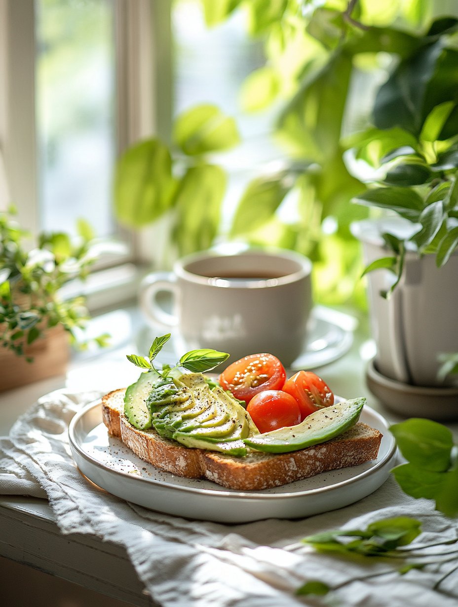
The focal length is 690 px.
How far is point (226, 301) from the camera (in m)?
0.702
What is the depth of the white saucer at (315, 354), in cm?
78.6
